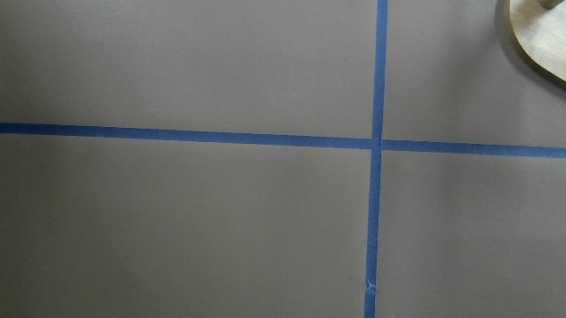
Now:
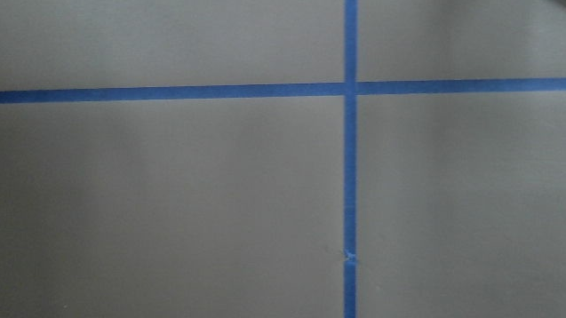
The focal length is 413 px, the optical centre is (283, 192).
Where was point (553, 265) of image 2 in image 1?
[541, 303]
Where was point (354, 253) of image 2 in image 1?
[374, 284]
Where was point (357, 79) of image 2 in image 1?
[382, 137]
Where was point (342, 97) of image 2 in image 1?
[370, 151]
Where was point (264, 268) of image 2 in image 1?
[295, 293]
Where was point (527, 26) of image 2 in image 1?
[520, 104]
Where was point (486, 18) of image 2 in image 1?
[488, 96]
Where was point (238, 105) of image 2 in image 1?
[283, 151]
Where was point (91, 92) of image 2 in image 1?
[157, 132]
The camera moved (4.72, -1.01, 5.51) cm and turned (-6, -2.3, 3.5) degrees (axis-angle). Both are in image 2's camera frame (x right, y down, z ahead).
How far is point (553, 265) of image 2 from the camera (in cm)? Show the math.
Match in image 1: (541, 303)
Lens distortion: small
With the camera's turn undone = (541, 303) rotated by (6, 2.3, -3.5) degrees = (564, 244)
Parallax in y = 244 - 265 = -21 px
Pixels from centre = 244 - 192 = 52 px
Depth = (focal length * move down - pixels from centre * move ahead) / parallax = (413 * (-1.01) - 52 * 5.51) / (-21) = (-417.13 - 286.52) / (-21) = -703.65 / (-21) = 33.5 cm
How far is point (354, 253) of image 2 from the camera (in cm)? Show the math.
Match in image 1: (374, 284)
Lens distortion: small
With the camera's turn undone = (374, 284) rotated by (6, 2.3, -3.5) degrees = (394, 234)
Parallax in x = 394 - 354 = 40 px
Pixels from centre = 394 - 283 = 111 px
Depth = (focal length * move right - pixels from centre * move ahead) / parallax = (413 * 4.72 - 111 * 5.51) / 40 = (1949.36 - 611.61) / 40 = 1337.75 / 40 = 33.4 cm
